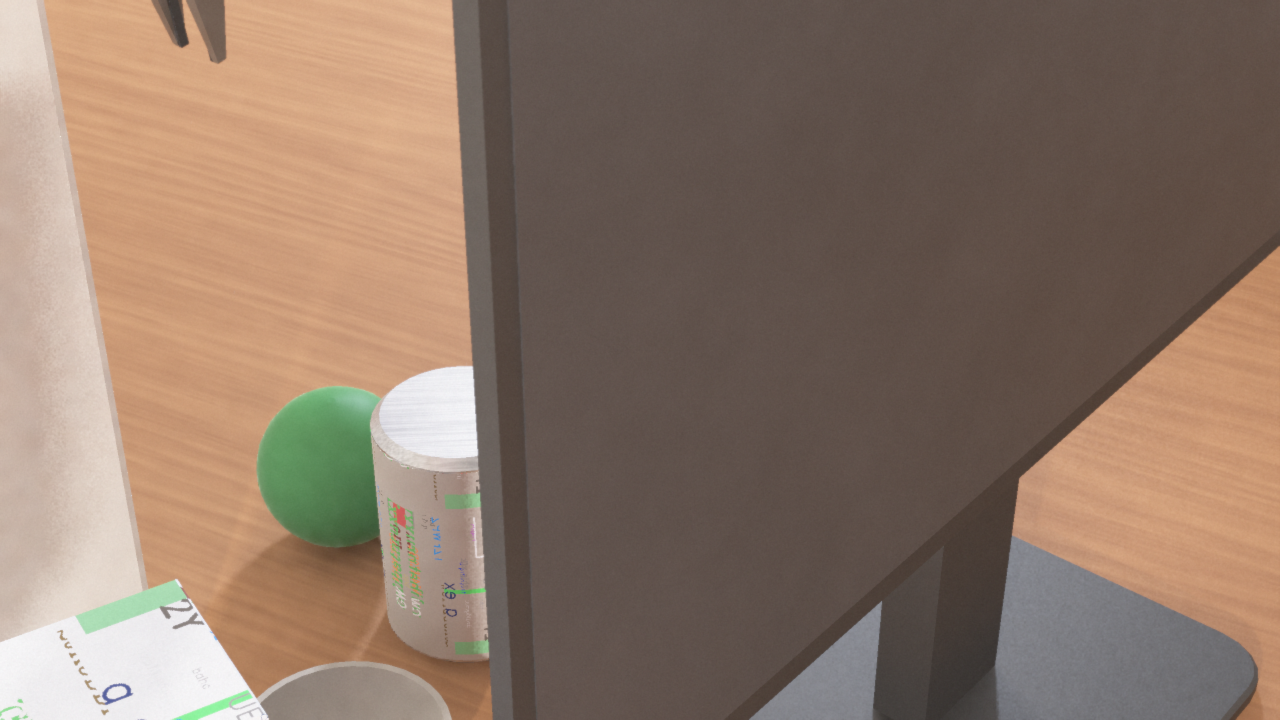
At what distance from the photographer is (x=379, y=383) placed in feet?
3.442

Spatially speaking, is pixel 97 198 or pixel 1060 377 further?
pixel 97 198

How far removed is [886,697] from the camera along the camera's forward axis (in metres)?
0.825

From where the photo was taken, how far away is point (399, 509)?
83.1cm

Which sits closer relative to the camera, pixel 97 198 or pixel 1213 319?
pixel 1213 319

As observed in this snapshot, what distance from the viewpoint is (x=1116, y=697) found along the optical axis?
83.9cm

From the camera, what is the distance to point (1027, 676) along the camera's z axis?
2.787 ft

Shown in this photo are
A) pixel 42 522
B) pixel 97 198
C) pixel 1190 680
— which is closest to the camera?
pixel 42 522

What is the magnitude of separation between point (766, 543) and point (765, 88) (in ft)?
0.526

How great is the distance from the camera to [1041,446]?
78.0 cm

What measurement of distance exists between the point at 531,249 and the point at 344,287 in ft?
2.180

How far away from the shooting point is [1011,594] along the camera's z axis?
2.931 feet

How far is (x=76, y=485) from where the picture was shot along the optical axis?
2.433 feet

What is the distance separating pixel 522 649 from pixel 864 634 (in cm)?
35.7

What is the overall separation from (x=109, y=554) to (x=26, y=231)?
14.8cm

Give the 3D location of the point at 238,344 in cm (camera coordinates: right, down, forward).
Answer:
(-21.5, -0.8, 108.0)

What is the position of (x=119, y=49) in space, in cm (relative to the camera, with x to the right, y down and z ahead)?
(-35.8, -21.4, 138.7)

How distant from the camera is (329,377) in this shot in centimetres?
105.4

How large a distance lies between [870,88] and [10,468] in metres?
0.334

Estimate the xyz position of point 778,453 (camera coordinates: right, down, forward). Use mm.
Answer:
(42, 28, 613)

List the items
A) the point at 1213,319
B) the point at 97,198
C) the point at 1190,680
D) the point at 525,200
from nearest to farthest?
1. the point at 525,200
2. the point at 1190,680
3. the point at 1213,319
4. the point at 97,198

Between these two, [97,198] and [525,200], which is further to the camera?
[97,198]

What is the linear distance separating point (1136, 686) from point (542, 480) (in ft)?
1.361
